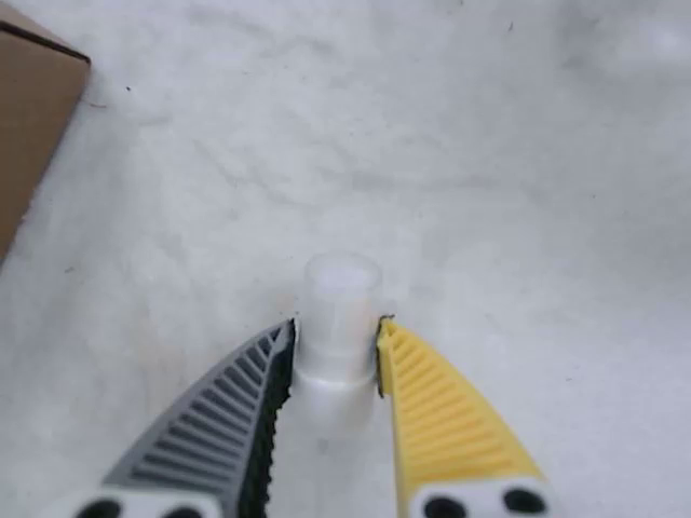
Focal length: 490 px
Seen from the camera, the spot at (x=85, y=164) lies at a depth of 17.3 centimeters.
The spot at (x=410, y=451) lies at roughly 9.0 centimeters from the camera.
Measured from the camera, the spot at (x=208, y=303) is 17.0 centimeters away.
